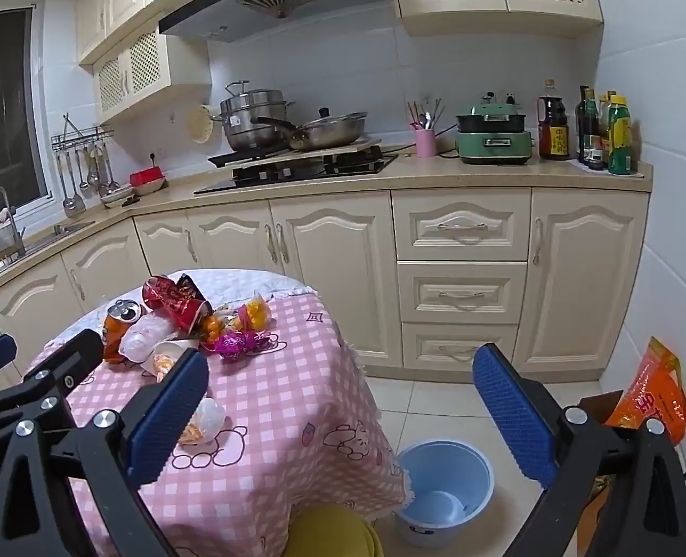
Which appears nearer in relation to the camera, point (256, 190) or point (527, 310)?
point (527, 310)

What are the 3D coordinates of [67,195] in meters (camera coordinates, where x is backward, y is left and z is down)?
(-1.364, 1.596, -0.442)

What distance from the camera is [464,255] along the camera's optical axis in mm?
921

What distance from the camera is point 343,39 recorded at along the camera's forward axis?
1190 millimetres

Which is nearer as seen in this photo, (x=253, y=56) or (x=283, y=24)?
(x=283, y=24)

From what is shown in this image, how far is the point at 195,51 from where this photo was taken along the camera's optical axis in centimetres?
130.6

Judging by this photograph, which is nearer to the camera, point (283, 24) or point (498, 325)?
point (498, 325)

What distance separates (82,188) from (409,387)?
204.8 centimetres

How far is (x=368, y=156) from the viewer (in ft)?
3.87

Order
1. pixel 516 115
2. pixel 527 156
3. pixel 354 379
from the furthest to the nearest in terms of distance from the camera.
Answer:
pixel 527 156
pixel 516 115
pixel 354 379

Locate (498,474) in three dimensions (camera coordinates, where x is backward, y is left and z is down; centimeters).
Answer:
(-80.1, -47.4, 61.2)

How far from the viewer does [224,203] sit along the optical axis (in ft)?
3.64

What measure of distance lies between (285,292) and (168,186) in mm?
1762

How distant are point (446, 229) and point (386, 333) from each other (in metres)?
0.44

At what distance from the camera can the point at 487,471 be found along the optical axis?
59.3 cm

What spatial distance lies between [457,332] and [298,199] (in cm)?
68.2

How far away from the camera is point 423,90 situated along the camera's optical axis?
120.2 cm

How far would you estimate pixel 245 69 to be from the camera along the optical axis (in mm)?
1386

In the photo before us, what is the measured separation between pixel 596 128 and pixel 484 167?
0.43m

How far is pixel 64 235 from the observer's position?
107.8cm

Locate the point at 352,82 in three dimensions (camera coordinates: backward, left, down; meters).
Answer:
(-1.276, -0.044, -0.867)

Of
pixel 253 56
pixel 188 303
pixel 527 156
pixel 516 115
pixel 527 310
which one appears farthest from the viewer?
pixel 253 56

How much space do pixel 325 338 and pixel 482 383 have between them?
1.016ft
